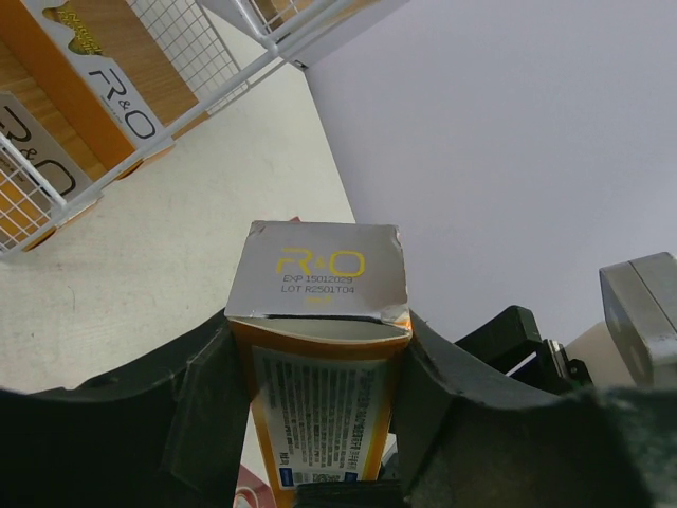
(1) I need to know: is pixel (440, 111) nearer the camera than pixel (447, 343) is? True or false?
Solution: false
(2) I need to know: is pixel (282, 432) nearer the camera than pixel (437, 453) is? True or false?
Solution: false
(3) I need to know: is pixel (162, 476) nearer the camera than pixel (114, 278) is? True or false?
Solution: true
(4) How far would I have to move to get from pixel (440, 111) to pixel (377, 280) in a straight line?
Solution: ~75.4 cm
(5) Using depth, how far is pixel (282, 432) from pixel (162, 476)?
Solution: ~7.6 cm
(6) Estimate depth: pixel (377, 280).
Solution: ~11.1 cm
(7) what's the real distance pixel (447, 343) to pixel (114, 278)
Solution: ~31.2 cm
